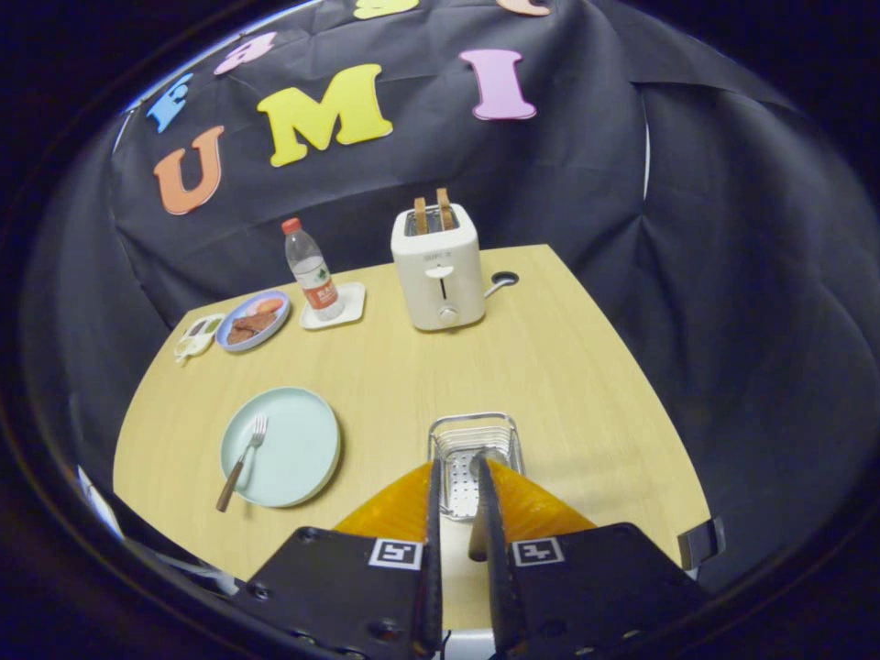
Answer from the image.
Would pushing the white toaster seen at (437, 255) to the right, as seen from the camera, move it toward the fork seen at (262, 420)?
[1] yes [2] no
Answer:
[2] no
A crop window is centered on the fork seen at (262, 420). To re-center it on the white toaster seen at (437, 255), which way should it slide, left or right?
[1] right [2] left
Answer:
[1] right
